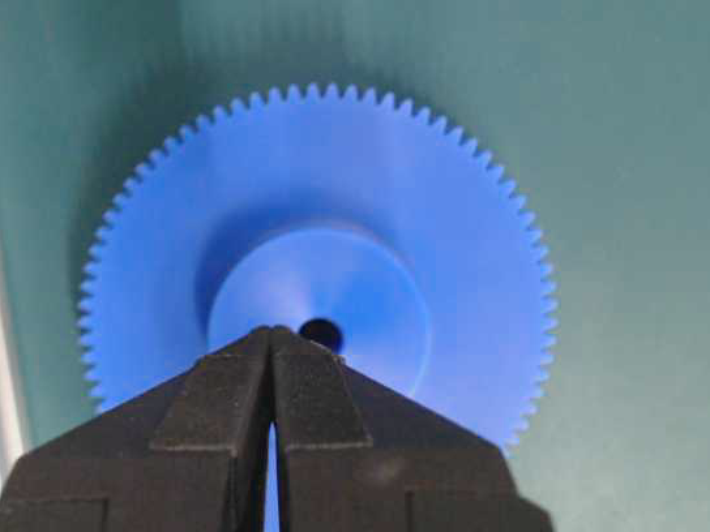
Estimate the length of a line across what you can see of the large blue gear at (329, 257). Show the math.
Real size ≈ 12.3 cm
Endpoints: (96, 236), (548, 278)
Size in the image = √((548 − 96)² + (278 − 236)²) = 454 px
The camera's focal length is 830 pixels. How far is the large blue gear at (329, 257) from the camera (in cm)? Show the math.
Distance = focal length × real size / size in the image = 830 × 12.3 / 454 = 22.5 cm
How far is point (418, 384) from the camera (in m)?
0.219
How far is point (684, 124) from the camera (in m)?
0.227
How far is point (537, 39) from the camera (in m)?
0.222
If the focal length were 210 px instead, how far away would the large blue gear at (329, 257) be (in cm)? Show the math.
Distance = focal length × real size / size in the image = 210 × 12.3 / 454 = 5.7 cm
